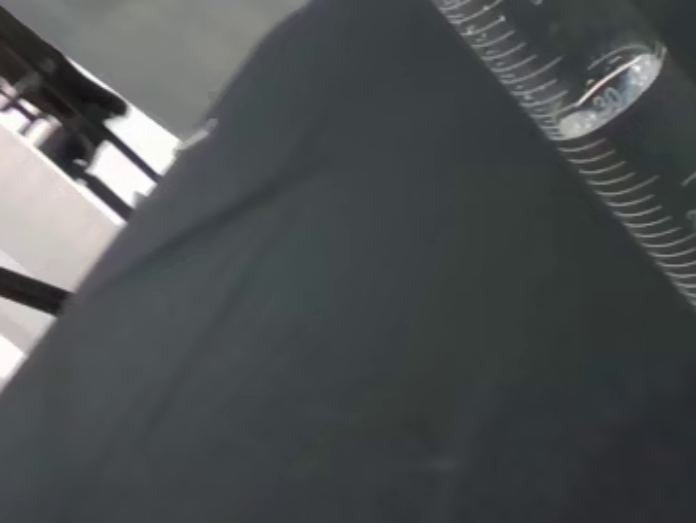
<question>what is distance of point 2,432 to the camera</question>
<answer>Around 72.6 centimeters</answer>
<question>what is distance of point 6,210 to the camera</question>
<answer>Around 284.9 centimeters</answer>
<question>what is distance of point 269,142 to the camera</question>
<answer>Around 77.4 centimeters</answer>
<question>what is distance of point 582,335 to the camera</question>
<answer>Around 35.2 centimeters</answer>
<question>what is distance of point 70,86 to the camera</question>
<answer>Around 373.2 centimeters</answer>
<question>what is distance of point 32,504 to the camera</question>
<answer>Around 60.0 centimeters</answer>
